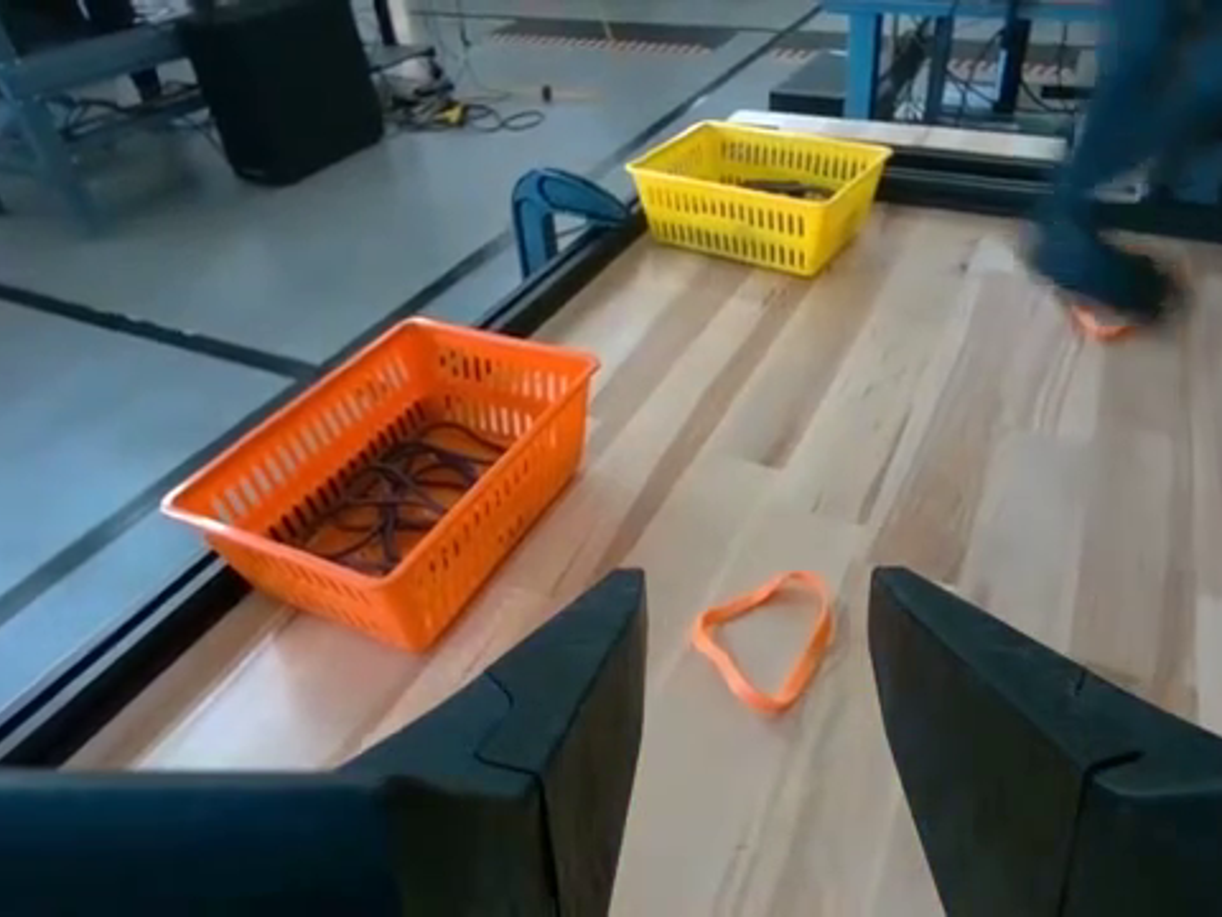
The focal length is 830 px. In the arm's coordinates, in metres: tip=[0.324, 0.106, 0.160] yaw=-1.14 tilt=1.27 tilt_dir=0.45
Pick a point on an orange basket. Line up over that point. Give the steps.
Orange basket: pixel (492, 383)
Where the gripper would land: below the picture
Error right in the picture ≈ -0.117 m
Error up in the picture ≈ 0.268 m
Picture right, in the arm's axes = (cos(yaw), sin(yaw)) = (cos(-1.14), sin(-1.14)) = (0.418, -0.909)
Picture up, in the arm's axes = (-sin(yaw), cos(yaw)) = (0.909, 0.418)
Move = error right × picture right + error up × picture up = -0.117 × (0.418, -0.909) + 0.268 × (0.909, 0.418) = (0.195, 0.218) m
Target = tip + move = (0.324, 0.106) + (0.195, 0.218) = (0.519, 0.324) m
Distance to move = √(0.195² + 0.218²) = 0.292 m
Lined up already (within 0.02 m)? 0.292 ≥ 0.02, so no
